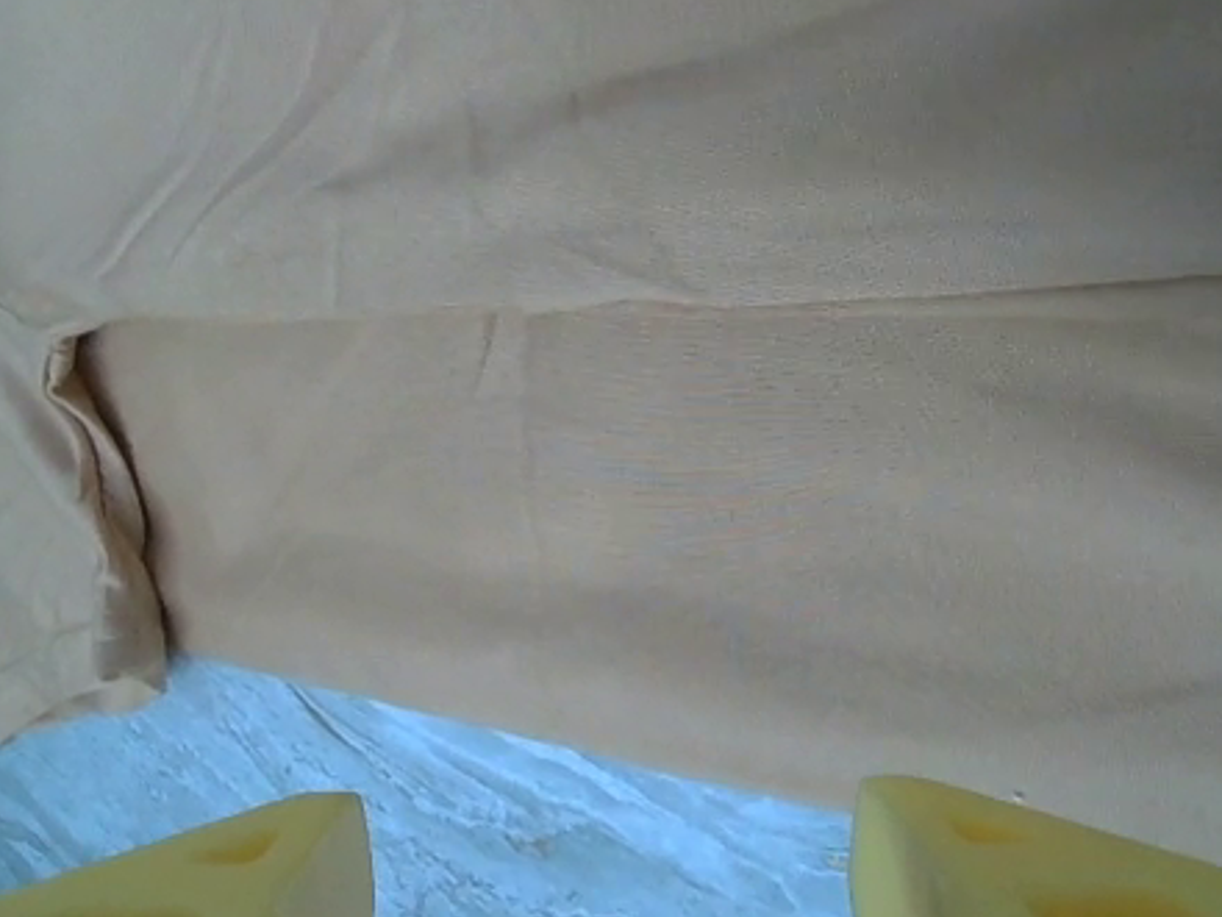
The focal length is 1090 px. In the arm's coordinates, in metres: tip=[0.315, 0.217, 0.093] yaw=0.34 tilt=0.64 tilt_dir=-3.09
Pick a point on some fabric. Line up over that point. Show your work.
Fabric: at (781, 270)
Going straight down, the gripper lands at: (925, 546)
Error right in the image ≈ -0.022 m
Error up in the image ≈ 0.039 m
Image right, in the arm's axes = (cos(yaw), sin(yaw)) = (cos(0.34), sin(0.34)) = (0.943, 0.333)
Image up, in the arm's axes = (-sin(yaw), cos(yaw)) = (-0.333, 0.943)
Move = error right × image right + error up × image up = -0.022 × (0.943, 0.333) + 0.039 × (-0.333, 0.943) = (-0.034, 0.029) m
Goal = tip + move = (0.315, 0.217) + (-0.034, 0.029) = (0.281, 0.246) m
Length of the move = √((-0.034)² + 0.029²) = 0.045 m
Lined up before the move (within 0.02 m)? 0.045 ≥ 0.02, so no
